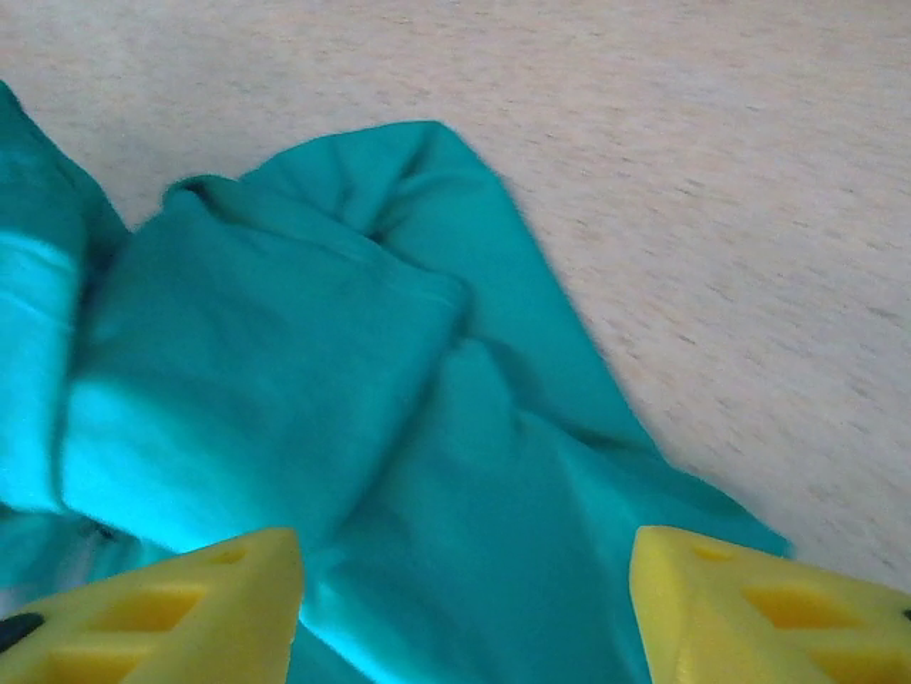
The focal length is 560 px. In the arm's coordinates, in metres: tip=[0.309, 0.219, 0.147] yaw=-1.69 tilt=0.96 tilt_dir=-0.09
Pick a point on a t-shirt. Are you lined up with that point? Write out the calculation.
T-shirt: at (357, 401)
Going straight down, the gripper lands at: (481, 604)
Error right in the image: about -0.043 m
Error up in the image: about 0.068 m
Image right, in the arm's axes = (cos(yaw), sin(yaw)) = (cos(-1.69), sin(-1.69)) = (-0.119, -0.993)
Image up, in the arm's axes = (-sin(yaw), cos(yaw)) = (0.993, -0.119)
Move = error right * image right + error up * image up = -0.043 * (-0.119, -0.993) + 0.068 * (0.993, -0.119) = (0.073, 0.035) m
Goal = tip + move = (0.309, 0.219) + (0.073, 0.035) = (0.382, 0.254) m
Distance to move = sqrt(0.073^2 + 0.035^2) = 0.081 m
Lined up (within 0.02 m)? 0.081 >= 0.02, so no
